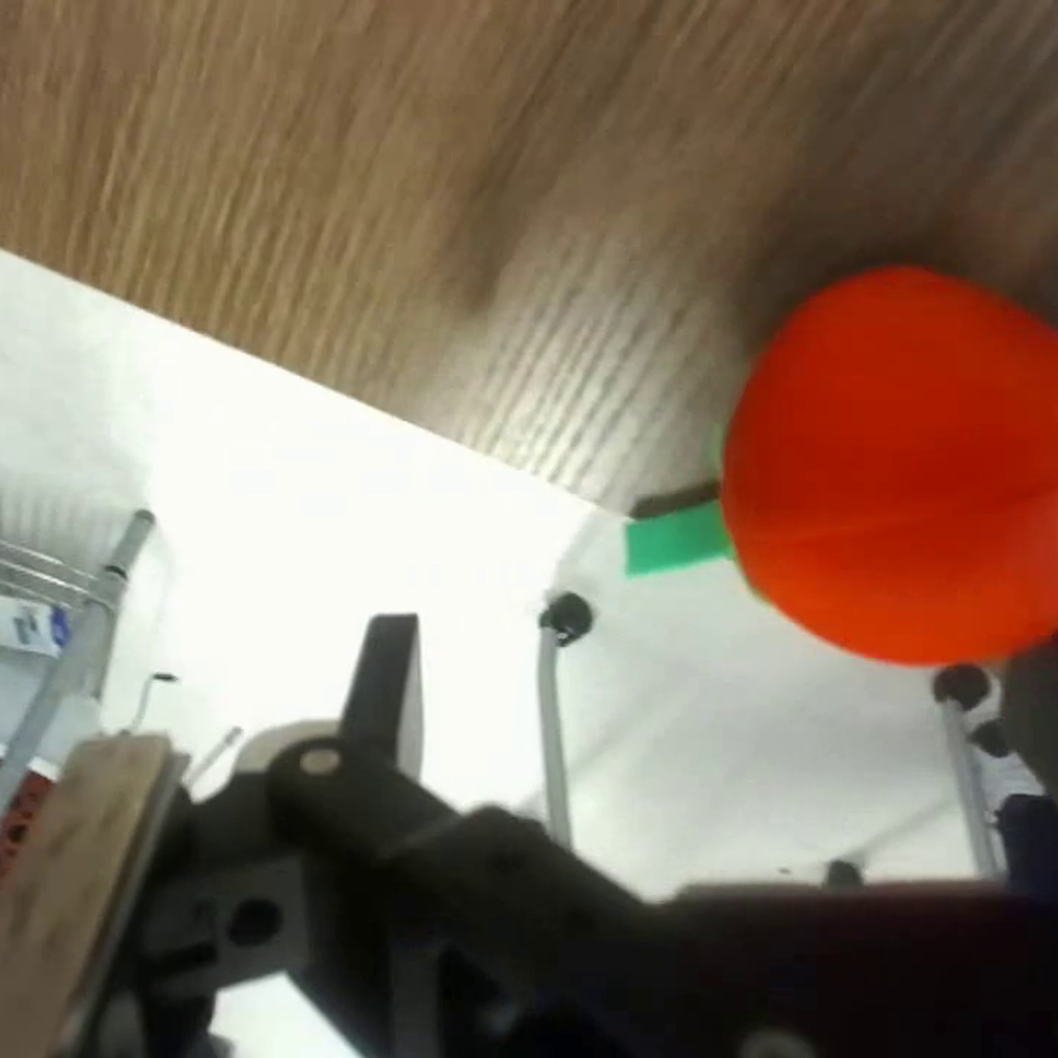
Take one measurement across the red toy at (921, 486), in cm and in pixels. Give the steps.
Physical span ≈ 4.7 cm
Opposite edges: (841, 648), (1012, 305)
Apparent span = sqrt((1012 - 841)^2 + (648 - 305)^2) = 383 px
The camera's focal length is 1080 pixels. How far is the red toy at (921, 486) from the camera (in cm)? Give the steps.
Depth = focal length * physical span / apparent span = 1080 * 4.7 / 383 = 13.3 cm
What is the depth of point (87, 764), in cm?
11.2
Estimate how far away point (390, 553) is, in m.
1.175
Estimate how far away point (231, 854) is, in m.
0.103
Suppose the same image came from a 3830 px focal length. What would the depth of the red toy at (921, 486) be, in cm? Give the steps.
Depth = focal length * physical span / apparent span = 3830 * 4.7 / 383 = 47.0 cm
